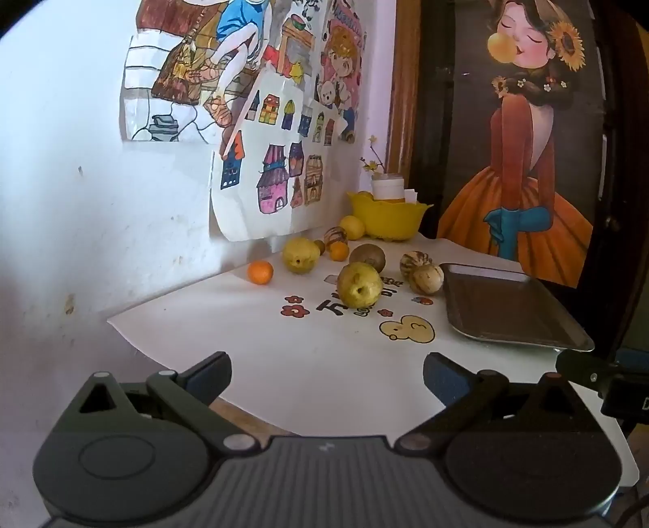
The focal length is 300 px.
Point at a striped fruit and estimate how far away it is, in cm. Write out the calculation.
Position in the image: (413, 259)
Endpoints: (400, 270), (426, 254)
Span in the image = √((426 − 400)² + (270 − 254)²) = 31 px
Real span ≈ 4.7 cm
Distance = focal length × real span / span in the image = 300 × 4.7 / 31 = 45.5 cm
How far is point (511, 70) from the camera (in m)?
0.711
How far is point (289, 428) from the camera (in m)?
0.176
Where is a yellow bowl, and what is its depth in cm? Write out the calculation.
Position in the image: (386, 220)
Endpoints: (353, 211), (420, 225)
Span in the image = √((420 − 353)² + (225 − 211)²) = 68 px
Real span ≈ 16.9 cm
Distance = focal length × real span / span in the image = 300 × 16.9 / 68 = 74.6 cm
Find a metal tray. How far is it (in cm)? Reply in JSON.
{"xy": [490, 305], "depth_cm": 40.3}
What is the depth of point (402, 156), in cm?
78.2
